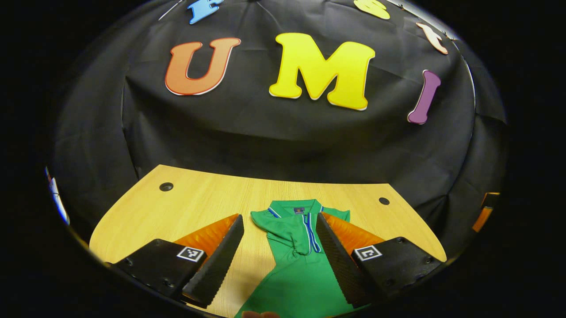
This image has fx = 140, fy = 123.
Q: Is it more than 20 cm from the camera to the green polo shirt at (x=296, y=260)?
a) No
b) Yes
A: b) Yes
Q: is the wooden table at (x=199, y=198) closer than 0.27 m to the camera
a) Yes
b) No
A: b) No
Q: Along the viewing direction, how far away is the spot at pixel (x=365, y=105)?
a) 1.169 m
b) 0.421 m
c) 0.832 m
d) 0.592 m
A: b) 0.421 m
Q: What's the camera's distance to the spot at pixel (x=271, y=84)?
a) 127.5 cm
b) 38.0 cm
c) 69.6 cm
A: b) 38.0 cm
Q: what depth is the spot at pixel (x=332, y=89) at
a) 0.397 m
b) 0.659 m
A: a) 0.397 m
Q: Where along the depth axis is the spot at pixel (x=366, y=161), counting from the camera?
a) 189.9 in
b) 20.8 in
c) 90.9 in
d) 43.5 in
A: b) 20.8 in
